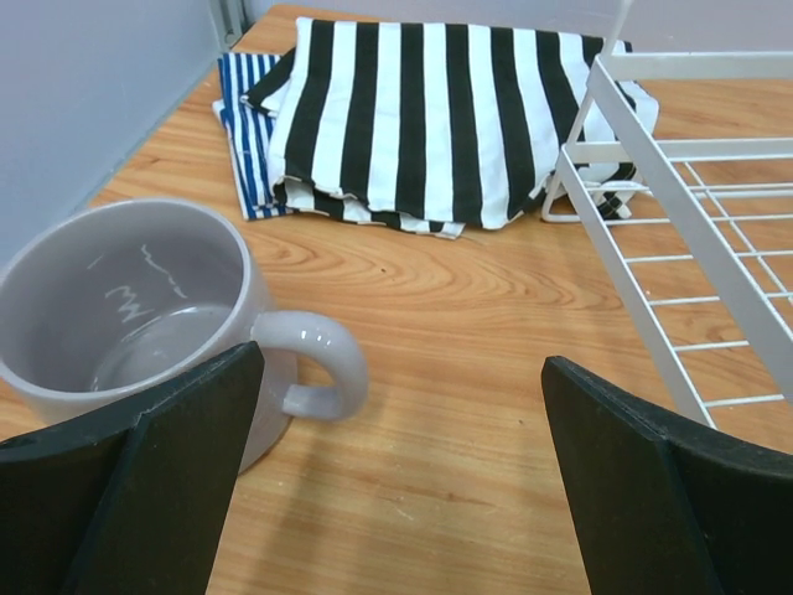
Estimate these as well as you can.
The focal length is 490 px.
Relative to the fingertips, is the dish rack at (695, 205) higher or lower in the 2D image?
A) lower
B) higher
B
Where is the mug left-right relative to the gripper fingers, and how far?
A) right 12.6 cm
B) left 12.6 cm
B
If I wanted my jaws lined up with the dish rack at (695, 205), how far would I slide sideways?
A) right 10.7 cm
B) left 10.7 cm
A
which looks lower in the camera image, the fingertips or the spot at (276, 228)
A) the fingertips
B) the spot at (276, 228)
A
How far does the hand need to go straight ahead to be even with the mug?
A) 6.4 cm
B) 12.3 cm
A
